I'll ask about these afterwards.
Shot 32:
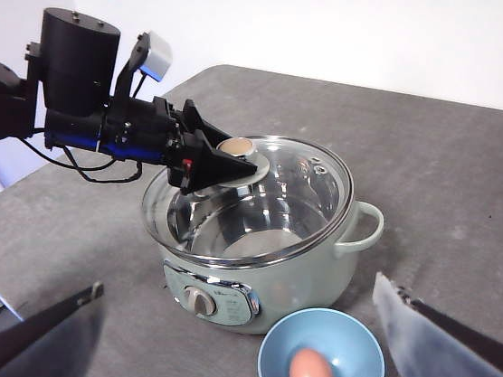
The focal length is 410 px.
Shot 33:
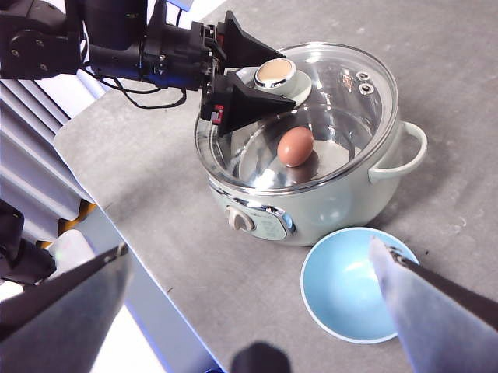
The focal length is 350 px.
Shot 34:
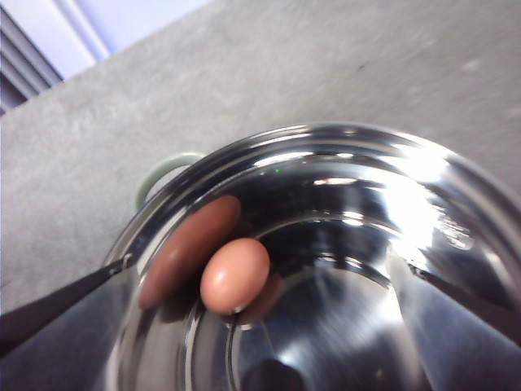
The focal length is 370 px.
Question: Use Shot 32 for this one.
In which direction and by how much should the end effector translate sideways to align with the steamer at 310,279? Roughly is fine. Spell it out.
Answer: seven centimetres to the right

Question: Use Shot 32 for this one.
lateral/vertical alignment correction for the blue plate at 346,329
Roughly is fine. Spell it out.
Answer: eleven centimetres to the right and nineteen centimetres down

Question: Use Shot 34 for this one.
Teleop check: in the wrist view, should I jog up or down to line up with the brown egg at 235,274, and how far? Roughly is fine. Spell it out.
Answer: six centimetres down

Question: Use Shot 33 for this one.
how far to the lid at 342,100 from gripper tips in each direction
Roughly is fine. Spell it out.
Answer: twelve centimetres to the right, one centimetre up and thirty-five centimetres forward

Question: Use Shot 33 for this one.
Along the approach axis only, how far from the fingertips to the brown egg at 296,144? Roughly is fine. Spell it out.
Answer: thirty-four centimetres

